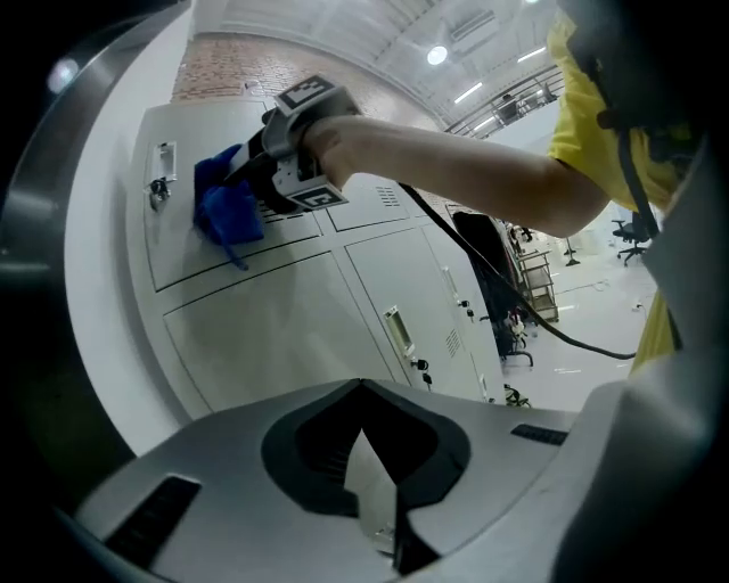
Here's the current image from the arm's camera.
Prompt: Compared with point <334, 214>, is point <502, 298> farther from the camera? Return a boolean.
Response: True

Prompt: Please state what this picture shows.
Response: A person in a yellow top uses a hand-held gripper to hold a blue cloth against a light-coloured metal locker, seen through a wide-angle camera.

Prompt: What's the camera depth reading for the cloth near <224, 208>?
Response: 167 mm.

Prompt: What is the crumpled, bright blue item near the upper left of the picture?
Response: A blue cloth

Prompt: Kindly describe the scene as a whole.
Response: The view is of a bright indoor space with a glossy pale floor, ceiling lights and a brick wall behind a bank of light-coloured lockers with keys in their locks. A person's arm extends from the right, with a gripper bearing black-and-white markers that holds a blue cloth against a locker door. Part of another gripper fills the bottom of the frame, and an office chair stands in the background at the right.

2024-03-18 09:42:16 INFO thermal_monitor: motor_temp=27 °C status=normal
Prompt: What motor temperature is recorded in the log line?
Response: 27 °C

Prompt: is point <237, 281> nearer to camera compared to point <329, 191>
Return a boolean.
Response: False

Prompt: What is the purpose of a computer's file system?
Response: A file system organises how data is stored on and retrieved from a storage device.

Prompt: For this image, determine the depth of point <516, 262>.
Response: 1279 mm.

